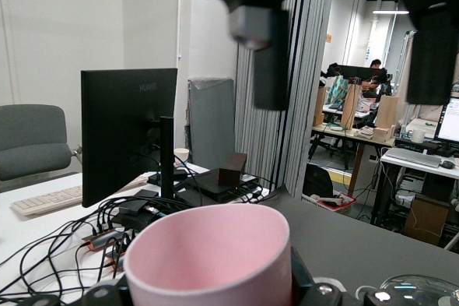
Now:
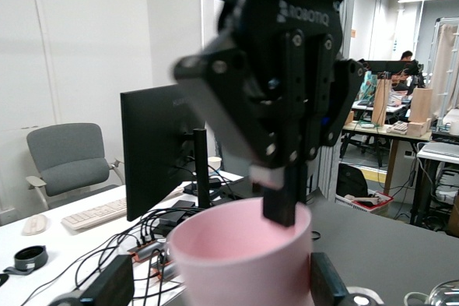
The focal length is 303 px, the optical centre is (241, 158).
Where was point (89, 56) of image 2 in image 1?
[56, 34]
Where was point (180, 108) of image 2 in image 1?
[148, 94]
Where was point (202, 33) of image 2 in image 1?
[178, 22]
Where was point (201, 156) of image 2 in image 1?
[167, 144]
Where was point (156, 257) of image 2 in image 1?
[112, 246]
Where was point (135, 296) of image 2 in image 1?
[85, 284]
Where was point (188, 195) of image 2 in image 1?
[152, 185]
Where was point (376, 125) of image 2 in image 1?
[344, 128]
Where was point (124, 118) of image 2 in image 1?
[84, 98]
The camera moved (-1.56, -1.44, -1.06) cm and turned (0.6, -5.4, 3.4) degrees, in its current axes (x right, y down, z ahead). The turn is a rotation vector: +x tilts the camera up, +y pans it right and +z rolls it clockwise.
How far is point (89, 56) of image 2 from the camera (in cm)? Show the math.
Match in image 1: (56, 34)
Lens distortion: small
With the camera's turn undone = (56, 34) rotated by (-0.6, 5.4, -3.4) degrees = (87, 54)
Parallax in x = 87 - 89 = -2 px, too small to triangulate
Depth ≈ 217.3 cm
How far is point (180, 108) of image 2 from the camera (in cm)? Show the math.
Match in image 1: (148, 94)
Lens distortion: small
With the camera's turn undone = (148, 94) rotated by (-0.6, 5.4, -3.4) degrees = (175, 103)
Parallax in x = 175 - 180 = -5 px, too small to triangulate
Depth ≈ 92.7 cm
